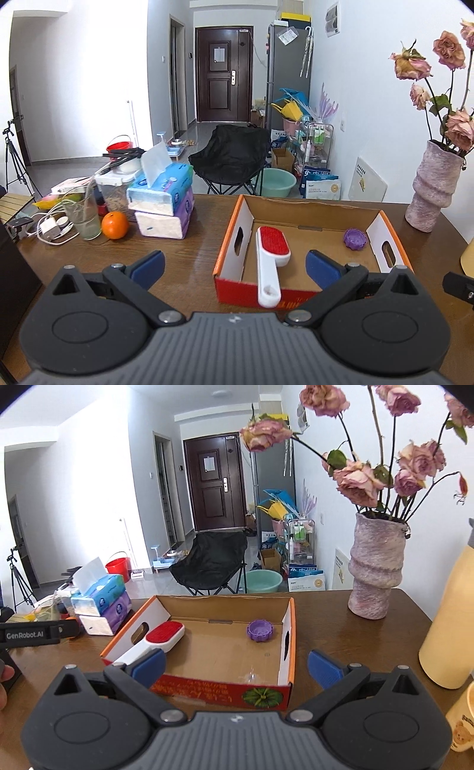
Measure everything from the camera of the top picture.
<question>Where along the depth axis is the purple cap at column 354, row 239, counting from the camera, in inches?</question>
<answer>16.6 in</answer>
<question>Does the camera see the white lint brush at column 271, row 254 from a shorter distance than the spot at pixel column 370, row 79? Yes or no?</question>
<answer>Yes</answer>
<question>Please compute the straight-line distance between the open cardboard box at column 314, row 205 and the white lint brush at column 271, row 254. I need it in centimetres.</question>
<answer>18.3 cm</answer>
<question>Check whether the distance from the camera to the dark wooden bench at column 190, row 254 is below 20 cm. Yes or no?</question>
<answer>No</answer>
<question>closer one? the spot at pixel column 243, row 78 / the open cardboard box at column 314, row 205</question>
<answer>The open cardboard box at column 314, row 205</answer>
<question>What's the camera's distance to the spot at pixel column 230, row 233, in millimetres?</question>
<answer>367 mm</answer>
